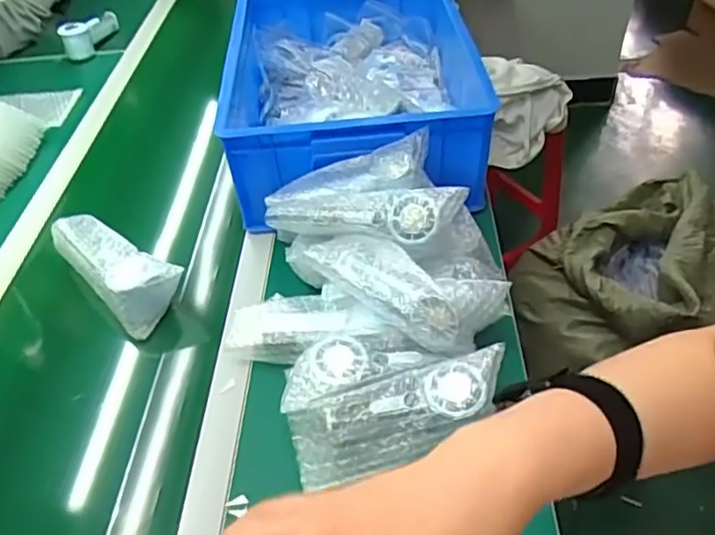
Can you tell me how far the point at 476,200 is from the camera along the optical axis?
2.716ft

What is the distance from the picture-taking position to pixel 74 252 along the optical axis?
2.412 feet

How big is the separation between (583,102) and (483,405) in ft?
6.102

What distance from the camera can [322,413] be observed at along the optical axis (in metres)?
0.577

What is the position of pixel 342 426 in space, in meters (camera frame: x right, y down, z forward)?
(-0.014, 0.150, 0.577)

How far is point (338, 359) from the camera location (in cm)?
60.3

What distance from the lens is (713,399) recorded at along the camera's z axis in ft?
1.143

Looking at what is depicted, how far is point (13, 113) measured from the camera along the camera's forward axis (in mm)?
947

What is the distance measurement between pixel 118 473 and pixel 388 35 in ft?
2.832

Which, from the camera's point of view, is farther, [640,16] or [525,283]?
[640,16]

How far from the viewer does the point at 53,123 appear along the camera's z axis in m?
1.094

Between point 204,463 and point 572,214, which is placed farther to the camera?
point 572,214

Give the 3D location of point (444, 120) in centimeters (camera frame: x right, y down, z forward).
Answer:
(10.4, -17.5, 72.8)

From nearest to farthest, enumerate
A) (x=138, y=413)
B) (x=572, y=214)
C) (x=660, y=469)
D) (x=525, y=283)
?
(x=660, y=469)
(x=138, y=413)
(x=525, y=283)
(x=572, y=214)

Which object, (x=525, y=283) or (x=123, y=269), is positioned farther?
(x=525, y=283)

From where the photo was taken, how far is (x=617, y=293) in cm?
95.8

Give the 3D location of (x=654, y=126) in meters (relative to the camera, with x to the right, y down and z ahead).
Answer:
(1.071, -0.508, 2.199)

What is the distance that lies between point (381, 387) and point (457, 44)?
0.618 metres

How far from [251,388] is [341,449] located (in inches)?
5.94

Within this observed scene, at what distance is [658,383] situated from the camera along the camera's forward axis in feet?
1.155

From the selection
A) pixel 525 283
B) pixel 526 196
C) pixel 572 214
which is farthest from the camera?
pixel 572 214

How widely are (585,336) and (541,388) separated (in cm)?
76.5

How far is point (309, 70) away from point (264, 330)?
0.530 metres
